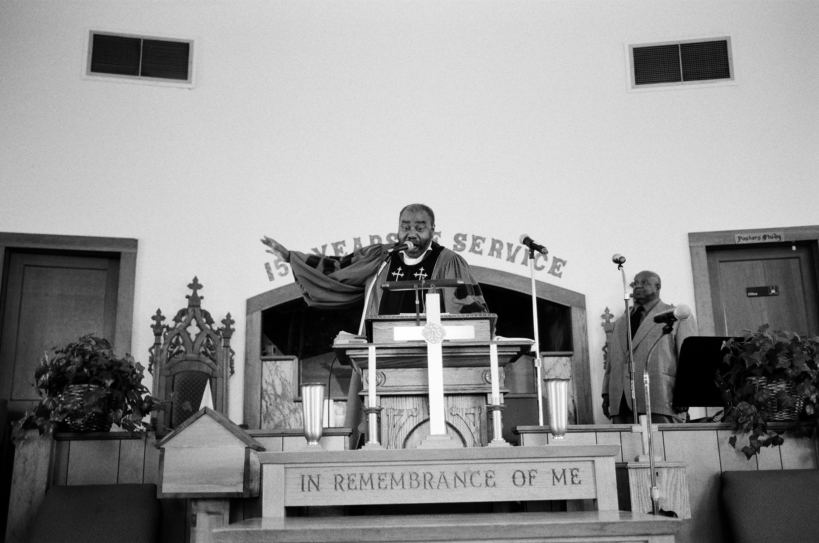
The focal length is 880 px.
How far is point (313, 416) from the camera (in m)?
3.738
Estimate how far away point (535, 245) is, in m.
4.273
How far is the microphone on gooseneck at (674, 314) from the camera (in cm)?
409.4
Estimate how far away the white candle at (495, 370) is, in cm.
379.7
